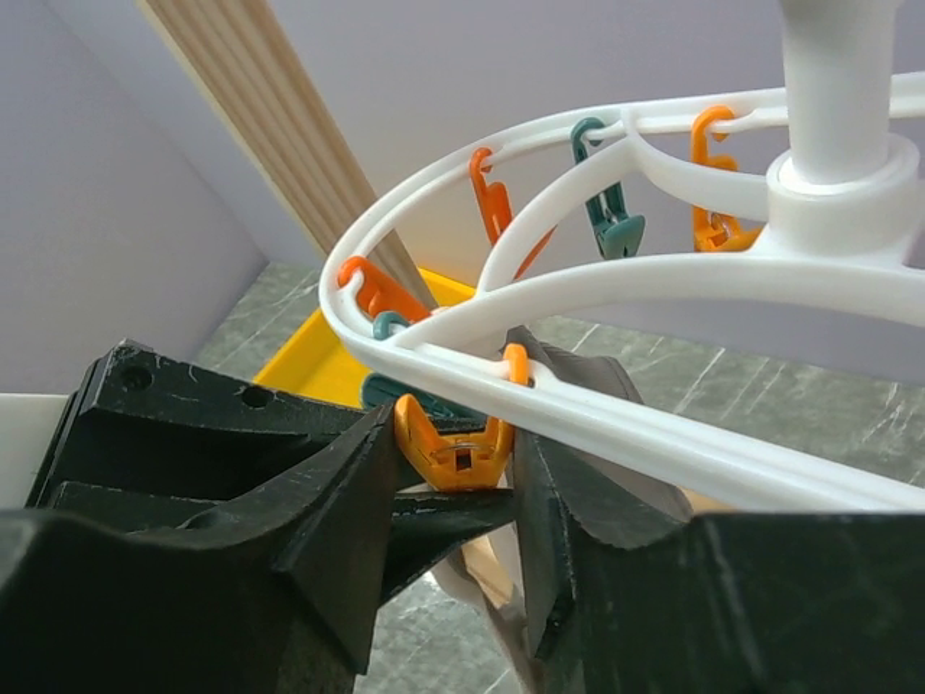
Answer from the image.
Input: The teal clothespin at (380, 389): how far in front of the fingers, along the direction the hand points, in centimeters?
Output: around 1.4 cm
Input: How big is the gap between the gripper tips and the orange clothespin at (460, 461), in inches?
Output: around 0.8 in
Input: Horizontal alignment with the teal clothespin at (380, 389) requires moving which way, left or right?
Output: left
